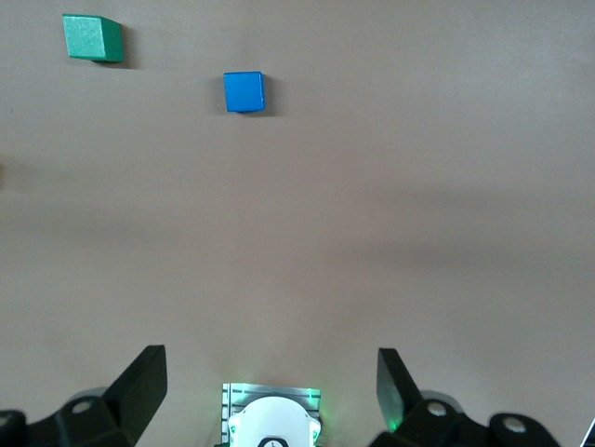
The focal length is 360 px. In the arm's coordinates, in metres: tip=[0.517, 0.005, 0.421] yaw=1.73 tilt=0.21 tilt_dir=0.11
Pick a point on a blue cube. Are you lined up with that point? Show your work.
Blue cube: at (244, 86)
Spot straight below the gripper: (292, 177)
Error right in the picture ≈ -0.059 m
Error up in the picture ≈ 0.134 m
Picture right, in the arm's axes = (cos(yaw), sin(yaw)) = (cos(1.73), sin(1.73)) = (-0.159, 0.987)
Picture up, in the arm's axes = (-sin(yaw), cos(yaw)) = (-0.987, -0.159)
Move = error right * picture right + error up * picture up = -0.059 * (-0.159, 0.987) + 0.134 * (-0.987, -0.159) = (-0.123, -0.080) m
New position = tip + move = (0.517, 0.005) + (-0.123, -0.080) = (0.394, -0.075) m
Length of the move = sqrt((-0.123)^2 + (-0.080)^2) = 0.147 m
Lined up (within 0.02 m)? 0.147 >= 0.02, so no
